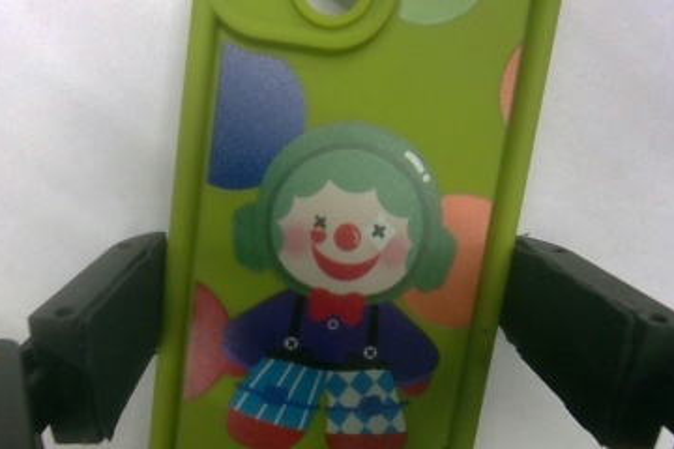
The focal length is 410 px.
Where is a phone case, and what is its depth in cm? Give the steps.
Location: (364, 100)
Edges: (172, 206), (513, 239)
Size in pixels = sqrt((513 - 172)**2 + (239 - 206)**2) = 343 px
True size ~ 6.8 cm
Depth = focal length * true size / size in pixels = 410 * 6.8 / 343 = 8.1 cm
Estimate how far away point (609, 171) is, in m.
0.10
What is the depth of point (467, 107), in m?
0.08
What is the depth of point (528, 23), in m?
0.08
